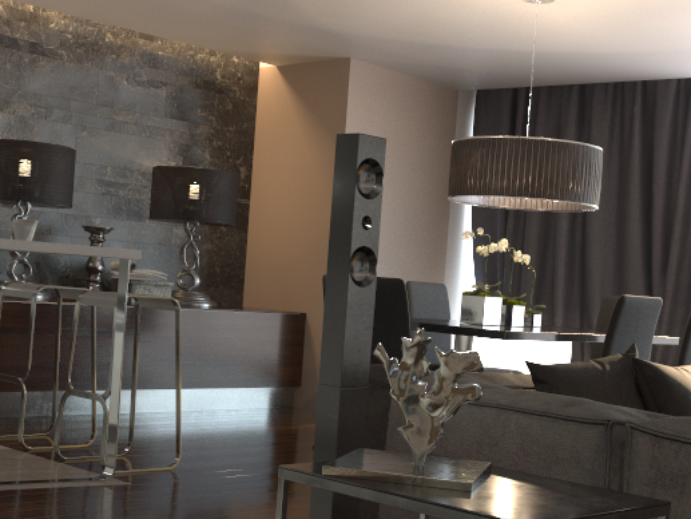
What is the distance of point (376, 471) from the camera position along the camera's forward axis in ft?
7.15

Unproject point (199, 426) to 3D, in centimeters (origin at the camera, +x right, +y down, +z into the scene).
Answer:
(-88, 100, 706)

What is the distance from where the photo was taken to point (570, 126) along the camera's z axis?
8872 millimetres

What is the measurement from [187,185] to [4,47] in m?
1.43

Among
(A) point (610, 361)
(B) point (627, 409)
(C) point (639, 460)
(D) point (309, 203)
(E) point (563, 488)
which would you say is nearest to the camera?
(E) point (563, 488)

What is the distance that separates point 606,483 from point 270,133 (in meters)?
6.60

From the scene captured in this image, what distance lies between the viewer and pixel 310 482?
2.22 m

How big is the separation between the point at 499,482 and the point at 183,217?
5.82 metres

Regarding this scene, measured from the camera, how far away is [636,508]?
6.87 ft

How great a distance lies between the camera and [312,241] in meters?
8.46

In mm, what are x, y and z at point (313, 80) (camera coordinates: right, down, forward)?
(-229, -1286, 8557)

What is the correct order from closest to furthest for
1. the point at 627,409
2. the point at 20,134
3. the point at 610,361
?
the point at 627,409, the point at 610,361, the point at 20,134

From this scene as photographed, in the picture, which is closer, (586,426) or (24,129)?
(586,426)

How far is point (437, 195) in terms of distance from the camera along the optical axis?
9.18 meters

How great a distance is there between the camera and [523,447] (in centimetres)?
268

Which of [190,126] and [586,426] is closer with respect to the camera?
[586,426]

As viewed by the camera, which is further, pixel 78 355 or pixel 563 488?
pixel 78 355

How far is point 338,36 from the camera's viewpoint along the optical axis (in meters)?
7.64

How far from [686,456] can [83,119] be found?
245 inches

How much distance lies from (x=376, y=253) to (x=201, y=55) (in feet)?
20.1

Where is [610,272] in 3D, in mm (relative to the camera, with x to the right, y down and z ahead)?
(1968, 96, 8725)

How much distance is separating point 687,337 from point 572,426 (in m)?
3.37

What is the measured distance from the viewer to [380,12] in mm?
6878
